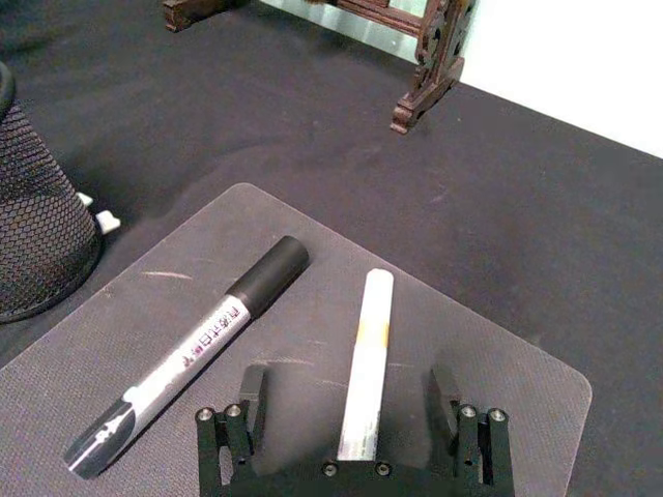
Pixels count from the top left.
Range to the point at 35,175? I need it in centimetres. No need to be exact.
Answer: It's roughly 18cm from the lens.
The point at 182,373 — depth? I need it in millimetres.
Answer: Around 175mm.
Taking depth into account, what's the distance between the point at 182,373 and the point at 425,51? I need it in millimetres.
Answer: They're about 248mm apart.
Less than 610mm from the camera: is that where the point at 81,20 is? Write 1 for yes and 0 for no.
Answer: 1
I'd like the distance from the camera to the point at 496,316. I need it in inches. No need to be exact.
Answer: Depth: 8in.
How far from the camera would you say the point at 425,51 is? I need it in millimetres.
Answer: Depth: 275mm.
